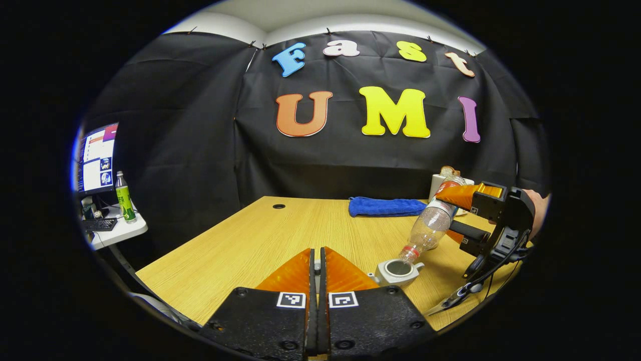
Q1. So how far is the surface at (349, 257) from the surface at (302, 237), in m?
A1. 0.143 metres

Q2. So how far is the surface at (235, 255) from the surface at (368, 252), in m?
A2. 0.296 metres

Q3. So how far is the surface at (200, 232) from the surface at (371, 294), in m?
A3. 0.833 metres

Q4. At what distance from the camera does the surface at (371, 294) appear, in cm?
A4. 6.4 centimetres

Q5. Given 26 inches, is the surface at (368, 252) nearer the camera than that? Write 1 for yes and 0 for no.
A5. 1

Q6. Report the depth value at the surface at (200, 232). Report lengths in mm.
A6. 594 millimetres

